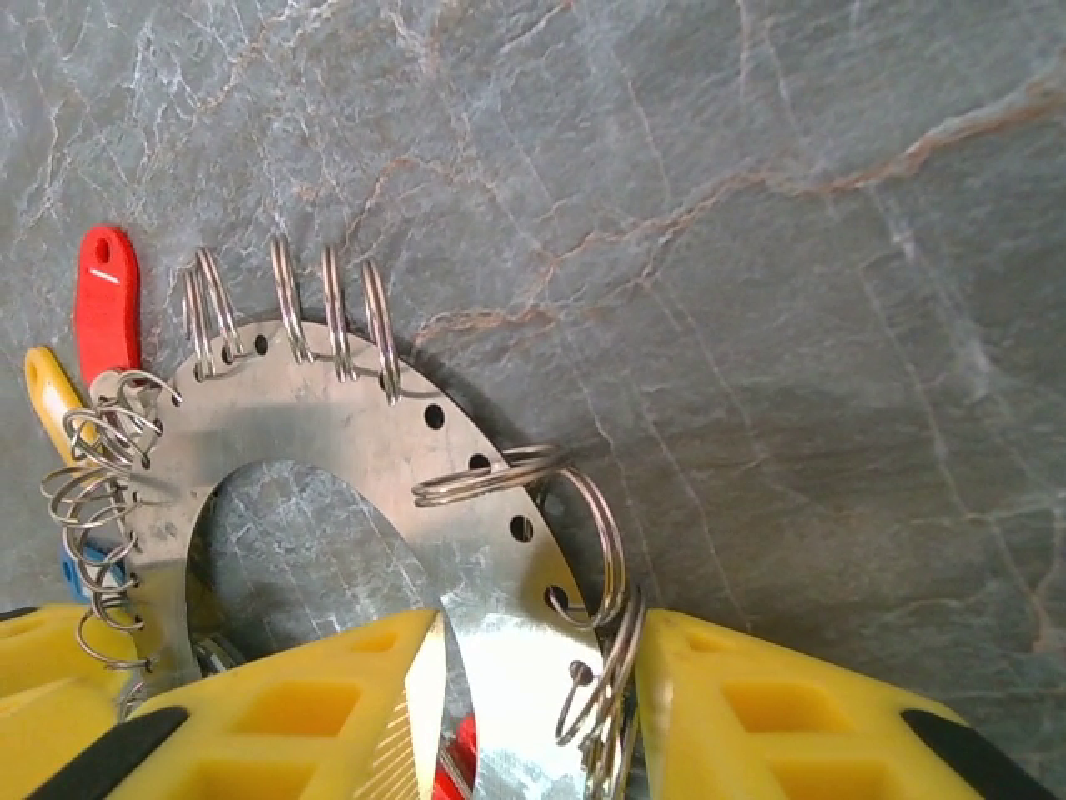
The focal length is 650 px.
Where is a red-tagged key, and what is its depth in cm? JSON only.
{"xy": [105, 300], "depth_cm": 15.7}
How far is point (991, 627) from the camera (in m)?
0.070
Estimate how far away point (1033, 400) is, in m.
0.064
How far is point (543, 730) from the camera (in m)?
0.106
